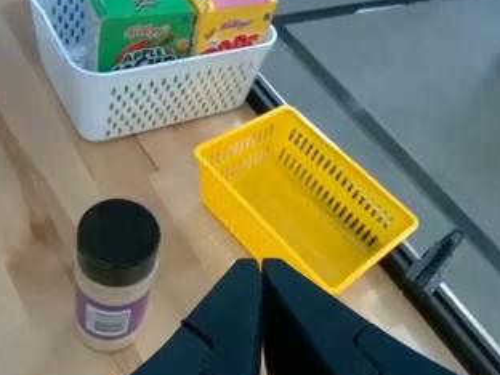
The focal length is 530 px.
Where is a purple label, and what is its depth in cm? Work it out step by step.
Location: (108, 321)
Edges: (76, 312), (143, 315)
Span in pixels = √((143 − 76)² + (315 − 312)²) = 67 px
Real span ≈ 4.1 cm
Distance from the camera = focal length × real span / span in pixels = 530 × 4.1 / 67 = 32.4 cm
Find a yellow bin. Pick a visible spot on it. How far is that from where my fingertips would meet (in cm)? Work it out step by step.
Where the fingertips would meet: at (271, 288), depth ≈ 10.9 cm
Yellow bin: at (311, 215), depth ≈ 45.5 cm
Forward = object depth − fingertip depth = 45.5 − 10.9 = 34.6 cm
Right of the fingertips ≈ 6.8 cm
Down from the fingertips ≈ -0.5 cm
Straight-line distance = √(forward² + right² + down²) = √(34.6² + 6.8² + (-0.5)²) = 35.3 cm
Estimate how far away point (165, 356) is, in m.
0.07
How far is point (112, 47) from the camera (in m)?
0.39
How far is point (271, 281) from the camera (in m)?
0.09
